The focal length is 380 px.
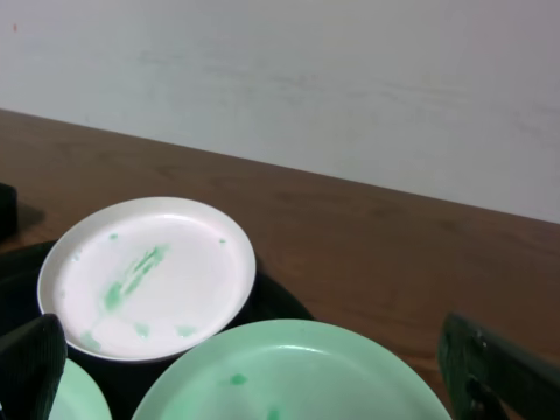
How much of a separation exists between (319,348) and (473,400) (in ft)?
0.641

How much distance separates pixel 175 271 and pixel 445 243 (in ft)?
1.073

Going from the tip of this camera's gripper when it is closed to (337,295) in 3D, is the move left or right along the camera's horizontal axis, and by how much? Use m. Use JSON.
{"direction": "right", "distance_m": 0.063}

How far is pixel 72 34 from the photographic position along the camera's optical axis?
624 mm

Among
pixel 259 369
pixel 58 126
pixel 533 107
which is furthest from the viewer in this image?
pixel 58 126

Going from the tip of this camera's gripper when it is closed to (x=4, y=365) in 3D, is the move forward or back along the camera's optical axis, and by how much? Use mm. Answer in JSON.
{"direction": "back", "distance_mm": 30}

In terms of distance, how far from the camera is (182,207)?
38.4 centimetres

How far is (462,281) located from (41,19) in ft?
2.514

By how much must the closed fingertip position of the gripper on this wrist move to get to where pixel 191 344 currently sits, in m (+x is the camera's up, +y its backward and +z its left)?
(-0.067, -0.186, 0.058)

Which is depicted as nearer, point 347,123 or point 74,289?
point 74,289

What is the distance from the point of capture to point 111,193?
1.604 feet

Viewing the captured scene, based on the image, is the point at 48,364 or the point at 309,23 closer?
the point at 48,364

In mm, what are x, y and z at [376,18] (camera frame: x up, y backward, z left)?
(253, -508, -125)

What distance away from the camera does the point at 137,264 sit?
1.104 ft

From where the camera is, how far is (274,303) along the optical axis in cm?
33.0

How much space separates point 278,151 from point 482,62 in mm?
300

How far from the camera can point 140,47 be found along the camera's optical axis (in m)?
0.604

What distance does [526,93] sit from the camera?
1.647 ft

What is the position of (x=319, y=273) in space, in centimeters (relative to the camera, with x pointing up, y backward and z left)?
(-6.5, -39.5, -3.9)

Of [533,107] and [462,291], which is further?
[533,107]

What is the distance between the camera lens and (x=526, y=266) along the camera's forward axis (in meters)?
0.454

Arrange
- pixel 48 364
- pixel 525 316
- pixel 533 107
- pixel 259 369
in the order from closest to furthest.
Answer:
pixel 48 364 < pixel 259 369 < pixel 525 316 < pixel 533 107

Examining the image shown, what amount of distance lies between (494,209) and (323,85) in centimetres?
30.4

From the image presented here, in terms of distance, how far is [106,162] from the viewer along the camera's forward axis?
565 millimetres

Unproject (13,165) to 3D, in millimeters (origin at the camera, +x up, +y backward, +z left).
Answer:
(67, -525, 396)

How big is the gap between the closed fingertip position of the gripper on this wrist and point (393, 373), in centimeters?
19.7

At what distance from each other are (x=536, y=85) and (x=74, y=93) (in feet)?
2.382
